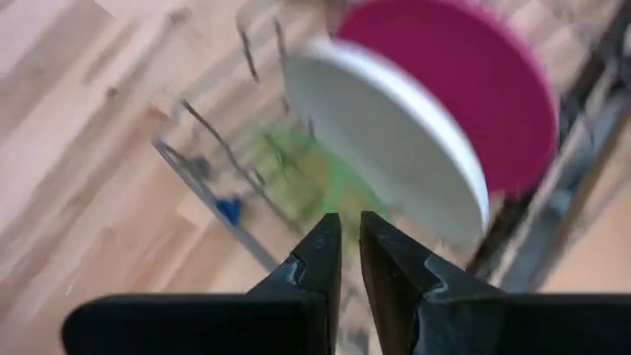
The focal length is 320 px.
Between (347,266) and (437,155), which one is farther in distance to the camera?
(347,266)

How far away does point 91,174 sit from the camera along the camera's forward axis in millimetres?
343

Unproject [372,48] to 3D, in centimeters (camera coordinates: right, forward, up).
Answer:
(4.3, 22.7, 9.2)

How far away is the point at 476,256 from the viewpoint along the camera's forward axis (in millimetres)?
371

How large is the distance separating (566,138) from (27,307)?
64.1 centimetres

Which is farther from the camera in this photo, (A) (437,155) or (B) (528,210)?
(B) (528,210)

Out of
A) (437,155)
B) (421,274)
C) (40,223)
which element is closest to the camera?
(421,274)

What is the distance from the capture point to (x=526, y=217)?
38.1cm

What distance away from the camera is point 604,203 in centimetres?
39.9

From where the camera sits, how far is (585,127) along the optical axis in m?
0.401

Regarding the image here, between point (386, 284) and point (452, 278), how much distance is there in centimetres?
1.9

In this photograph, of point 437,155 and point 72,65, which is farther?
point 72,65

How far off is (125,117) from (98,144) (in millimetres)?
41

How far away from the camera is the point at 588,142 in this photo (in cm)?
40.4

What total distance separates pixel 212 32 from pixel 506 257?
1.423 ft

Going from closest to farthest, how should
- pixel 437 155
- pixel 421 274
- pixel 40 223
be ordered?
pixel 421 274, pixel 437 155, pixel 40 223

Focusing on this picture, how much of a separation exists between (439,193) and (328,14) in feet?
0.901

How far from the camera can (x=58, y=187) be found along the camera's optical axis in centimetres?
34.0

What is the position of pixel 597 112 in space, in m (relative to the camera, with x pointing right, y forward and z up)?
(0.369, 0.407, 0.083)

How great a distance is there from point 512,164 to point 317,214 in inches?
7.75

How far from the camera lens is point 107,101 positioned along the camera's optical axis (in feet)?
1.146

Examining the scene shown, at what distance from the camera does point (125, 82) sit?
1.155 ft

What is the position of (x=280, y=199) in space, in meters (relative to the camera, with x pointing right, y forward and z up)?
(-0.035, 0.356, -0.025)
